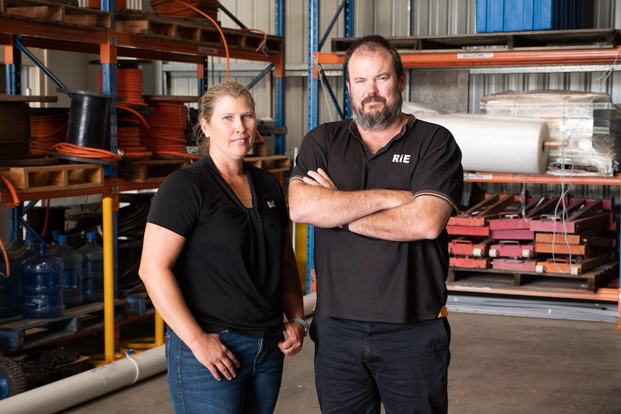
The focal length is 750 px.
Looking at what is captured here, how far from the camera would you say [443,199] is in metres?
3.25

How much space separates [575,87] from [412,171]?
25.4ft

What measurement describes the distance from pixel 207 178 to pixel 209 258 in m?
0.33

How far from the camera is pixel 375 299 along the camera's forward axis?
3240 millimetres

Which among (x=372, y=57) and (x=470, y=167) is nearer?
(x=372, y=57)

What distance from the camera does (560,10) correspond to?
831 cm

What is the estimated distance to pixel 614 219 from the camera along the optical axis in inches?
376

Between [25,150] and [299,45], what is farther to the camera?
[299,45]

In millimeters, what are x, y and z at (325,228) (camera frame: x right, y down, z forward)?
(70, 98, 3396)

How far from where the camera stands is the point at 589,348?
7379mm

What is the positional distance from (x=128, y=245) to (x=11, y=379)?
2.13 meters

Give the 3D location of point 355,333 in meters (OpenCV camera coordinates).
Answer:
(0.20, 0.56, 3.30)

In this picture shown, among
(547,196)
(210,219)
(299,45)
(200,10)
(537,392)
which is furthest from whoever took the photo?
(299,45)

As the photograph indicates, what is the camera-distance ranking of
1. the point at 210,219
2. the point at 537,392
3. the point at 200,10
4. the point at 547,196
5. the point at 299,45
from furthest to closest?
the point at 299,45, the point at 547,196, the point at 200,10, the point at 537,392, the point at 210,219

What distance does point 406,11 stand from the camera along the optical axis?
11328mm

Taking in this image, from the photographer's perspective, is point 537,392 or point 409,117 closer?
point 409,117

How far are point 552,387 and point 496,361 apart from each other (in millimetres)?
795

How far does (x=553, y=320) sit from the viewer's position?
337 inches

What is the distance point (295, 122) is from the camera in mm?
12430

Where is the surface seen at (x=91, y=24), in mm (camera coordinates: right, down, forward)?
(-1876, -1564, 6434)

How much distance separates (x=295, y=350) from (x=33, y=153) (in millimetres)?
4169

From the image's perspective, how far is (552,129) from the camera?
27.7ft

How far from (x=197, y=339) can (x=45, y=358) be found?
3985 millimetres
